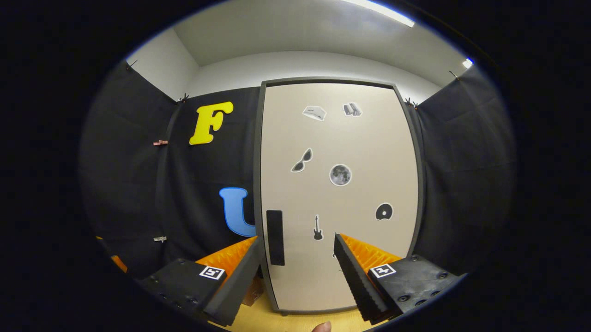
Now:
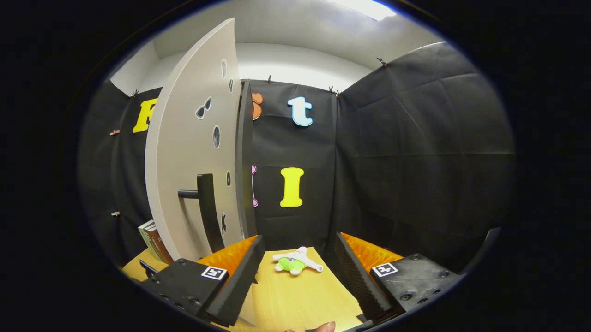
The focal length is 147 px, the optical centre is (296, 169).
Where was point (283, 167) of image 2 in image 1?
hidden
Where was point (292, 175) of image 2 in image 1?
hidden
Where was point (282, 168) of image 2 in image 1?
hidden
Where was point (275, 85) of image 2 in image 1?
hidden
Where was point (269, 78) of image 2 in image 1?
hidden
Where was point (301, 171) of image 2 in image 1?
hidden
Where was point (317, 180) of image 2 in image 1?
hidden
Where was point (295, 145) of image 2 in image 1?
hidden
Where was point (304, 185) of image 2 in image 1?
hidden
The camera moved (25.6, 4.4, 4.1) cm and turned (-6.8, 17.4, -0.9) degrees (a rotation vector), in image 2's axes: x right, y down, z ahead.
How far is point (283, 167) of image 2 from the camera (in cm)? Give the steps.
Same point in image 1: hidden, so can't triangulate
Depth ≈ 98.5 cm
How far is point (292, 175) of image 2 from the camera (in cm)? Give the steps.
Same point in image 1: hidden, so can't triangulate
Depth ≈ 101.4 cm
